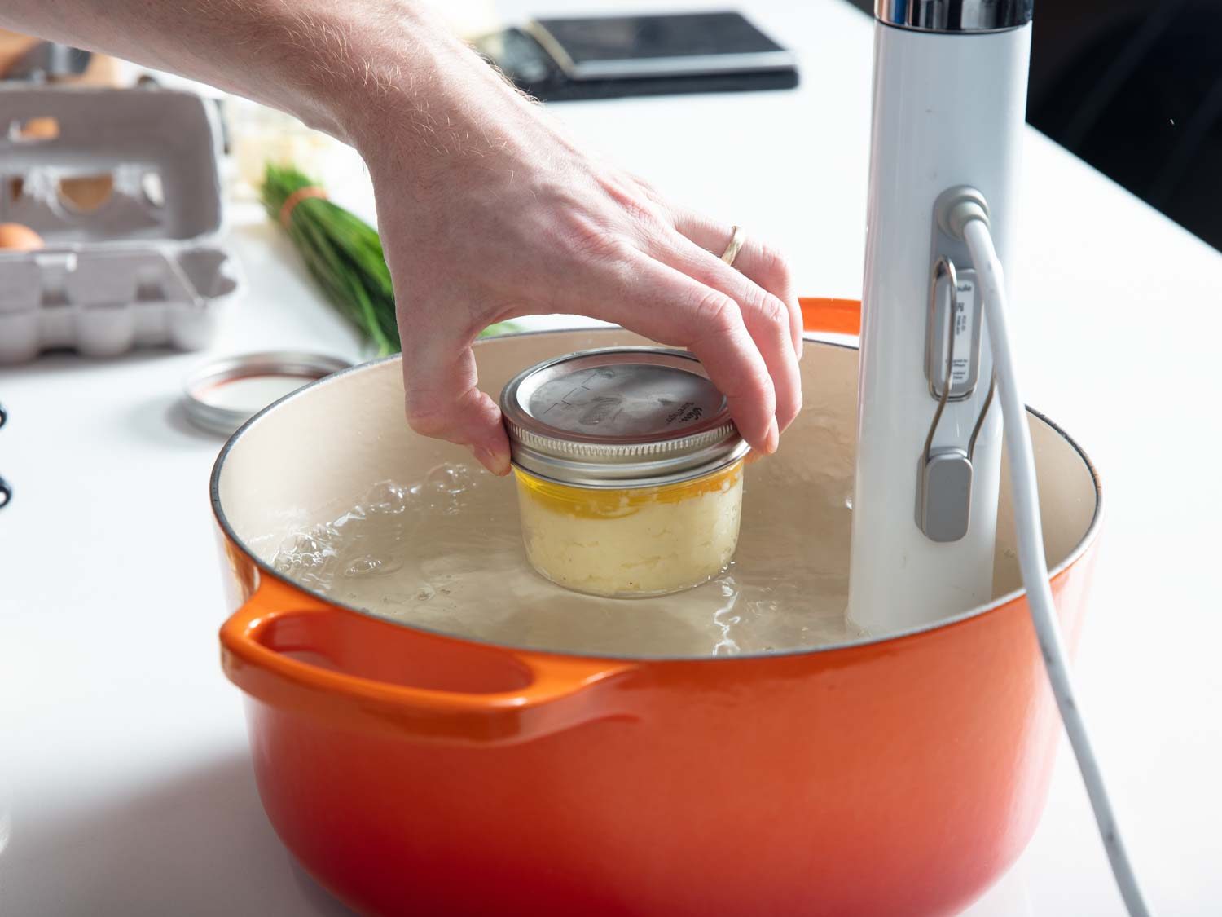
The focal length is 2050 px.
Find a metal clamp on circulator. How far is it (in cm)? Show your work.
Pixel: (948, 388)
Edges: (943, 540), (953, 263)
Size in pixels = sqrt((953 - 943)^2 + (540 - 263)^2) = 277 px
Actual size: about 8.0 cm
Distance from the camera = focal length * actual size / size in pixels = 2050 * 8.0 / 277 = 59.2 cm
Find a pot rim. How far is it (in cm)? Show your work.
Pixel: (606, 655)
Edges: (215, 509), (1058, 576)
Size in pixels = sqrt((1058 - 215)^2 + (576 - 509)^2) = 846 px
Actual size: about 23.2 cm
Distance from the camera = focal length * actual size / size in pixels = 2050 * 23.2 / 846 = 56.2 cm
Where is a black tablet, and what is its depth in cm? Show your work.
Pixel: (640, 56)
Edges: (479, 49), (792, 56)
Size in pixels = sqrt((792 - 479)^2 + (56 - 49)^2) = 313 px
Actual size: about 21.5 cm
Distance from the camera = focal length * actual size / size in pixels = 2050 * 21.5 / 313 = 140.8 cm
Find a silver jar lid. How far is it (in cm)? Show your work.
Pixel: (618, 418)
Edges: (501, 411), (733, 423)
Size in pixels = sqrt((733 - 501)^2 + (423 - 411)^2) = 232 px
Actual size: about 7.4 cm
Distance from the camera = focal length * actual size / size in pixels = 2050 * 7.4 / 232 = 65.4 cm
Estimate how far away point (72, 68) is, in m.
1.41
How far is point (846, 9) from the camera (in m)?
1.63
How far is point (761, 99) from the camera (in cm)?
139.0
